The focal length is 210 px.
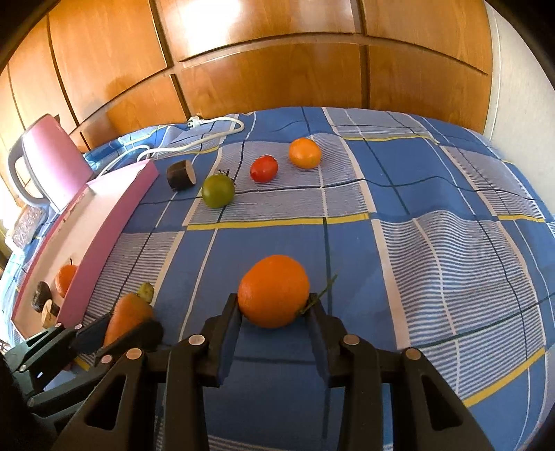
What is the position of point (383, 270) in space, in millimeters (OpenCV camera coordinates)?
(75, 19, 129)

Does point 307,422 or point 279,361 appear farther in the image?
point 279,361

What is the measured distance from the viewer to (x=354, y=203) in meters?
0.172

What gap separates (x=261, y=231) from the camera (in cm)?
17.2

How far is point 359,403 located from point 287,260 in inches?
3.03

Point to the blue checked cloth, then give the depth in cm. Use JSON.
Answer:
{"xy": [416, 243], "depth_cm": 13.3}

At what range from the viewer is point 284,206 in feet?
0.615

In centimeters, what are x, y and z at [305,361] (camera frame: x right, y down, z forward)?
(1.8, 6.4, 10.1)

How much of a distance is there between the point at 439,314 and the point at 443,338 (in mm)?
16

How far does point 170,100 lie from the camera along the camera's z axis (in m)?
0.363

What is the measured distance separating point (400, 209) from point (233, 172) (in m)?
0.185

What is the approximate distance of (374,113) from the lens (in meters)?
0.310

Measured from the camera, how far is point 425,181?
0.567 ft

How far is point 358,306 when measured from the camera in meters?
0.117

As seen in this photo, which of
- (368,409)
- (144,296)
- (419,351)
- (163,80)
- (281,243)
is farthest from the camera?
(163,80)

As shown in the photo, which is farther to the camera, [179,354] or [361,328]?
[361,328]

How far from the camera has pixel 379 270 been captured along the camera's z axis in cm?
12.9

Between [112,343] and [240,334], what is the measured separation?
0.255 feet

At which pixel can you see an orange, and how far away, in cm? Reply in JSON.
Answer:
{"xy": [274, 291], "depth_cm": 9.9}
